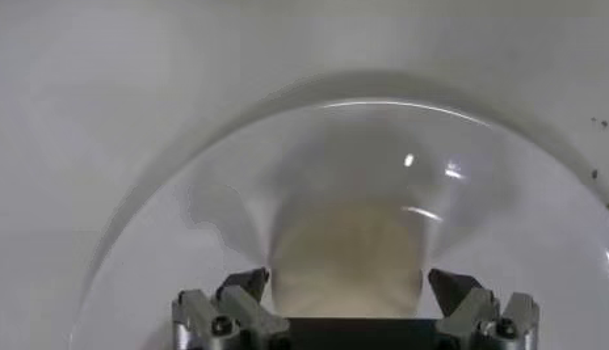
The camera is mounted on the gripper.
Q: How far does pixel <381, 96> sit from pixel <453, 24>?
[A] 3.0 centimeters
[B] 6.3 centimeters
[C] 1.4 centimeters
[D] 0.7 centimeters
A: [B]
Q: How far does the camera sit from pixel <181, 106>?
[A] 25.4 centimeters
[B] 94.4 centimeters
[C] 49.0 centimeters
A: [A]
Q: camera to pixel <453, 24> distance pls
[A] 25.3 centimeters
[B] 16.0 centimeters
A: [A]
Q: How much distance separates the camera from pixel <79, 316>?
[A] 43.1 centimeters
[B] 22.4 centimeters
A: [B]
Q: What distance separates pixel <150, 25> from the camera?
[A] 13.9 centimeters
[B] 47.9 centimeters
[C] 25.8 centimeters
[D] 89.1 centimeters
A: [C]
